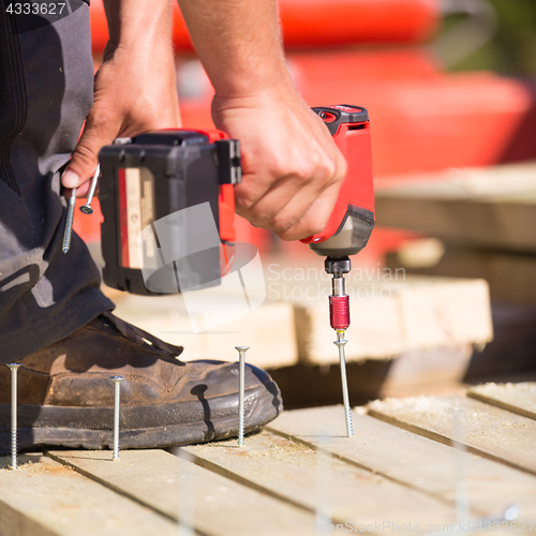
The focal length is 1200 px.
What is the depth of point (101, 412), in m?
0.958
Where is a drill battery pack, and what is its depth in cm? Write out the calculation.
Location: (167, 209)
Opposite edges: (144, 293), (191, 130)
Size in the image = √((191 − 144)² + (293 − 130)²) = 170 px
Real size ≈ 11.9 cm
Depth = focal length × real size / size in the image = 1200 × 11.9 / 170 = 84.0 cm
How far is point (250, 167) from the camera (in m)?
0.875
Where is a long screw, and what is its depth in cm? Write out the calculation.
Location: (14, 414)
Opposite edges: (13, 467), (14, 363)
Size in the image = √((14 − 13)² + (467 − 363)²) = 104 px
Real size ≈ 7.9 cm
Depth = focal length × real size / size in the image = 1200 × 7.9 / 104 = 91.2 cm
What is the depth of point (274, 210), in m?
0.901
